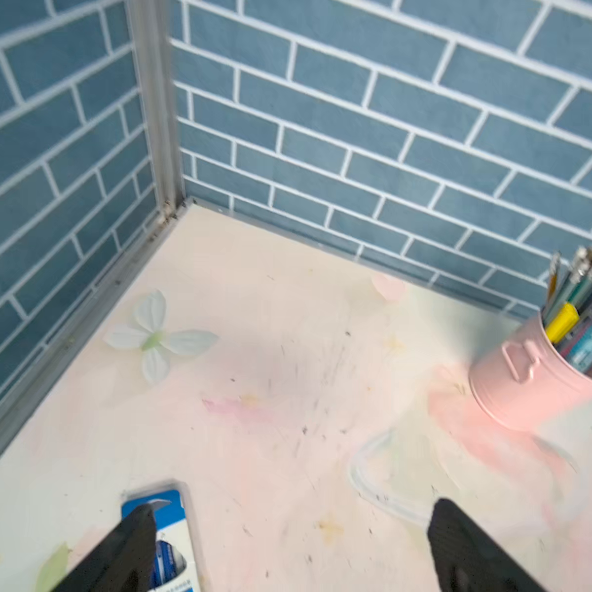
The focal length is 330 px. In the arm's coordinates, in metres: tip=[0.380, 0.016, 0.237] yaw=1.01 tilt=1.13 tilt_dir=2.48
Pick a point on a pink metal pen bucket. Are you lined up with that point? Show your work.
Pink metal pen bucket: pixel (526, 385)
Where the gripper would land if lowered straight down: (234, 559)
Error right in the image ≈ 0.280 m
Error up in the image ≈ 0.138 m
Image right, in the arm's axes = (cos(yaw), sin(yaw)) = (cos(1.01), sin(1.01)) = (0.532, 0.847)
Image up, in the arm's axes = (-sin(yaw), cos(yaw)) = (-0.847, 0.532)
Move = error right · image right + error up · image up = 0.280 · (0.532, 0.847) + 0.138 · (-0.847, 0.532) = (0.032, 0.311) m
Goal = tip + move = (0.380, 0.016) + (0.032, 0.311) = (0.412, 0.327) m
Distance to move = √(0.032² + 0.311²) = 0.313 m
Lined up (within 0.02 m)? 0.313 ≥ 0.02, so no
